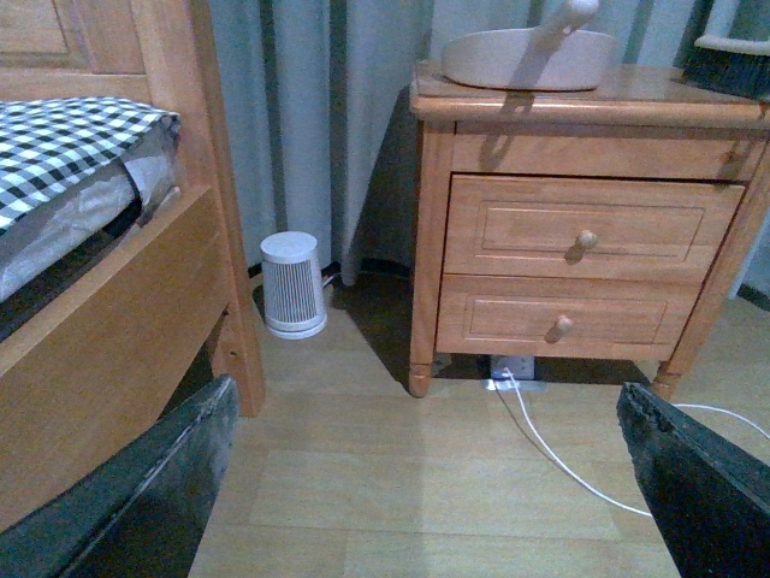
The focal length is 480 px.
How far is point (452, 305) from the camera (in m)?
0.743
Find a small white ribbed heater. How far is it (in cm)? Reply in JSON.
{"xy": [295, 310], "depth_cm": 96.2}
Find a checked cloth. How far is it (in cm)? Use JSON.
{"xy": [57, 141], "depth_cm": 38.7}
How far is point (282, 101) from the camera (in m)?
0.938
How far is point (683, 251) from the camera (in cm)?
66.9
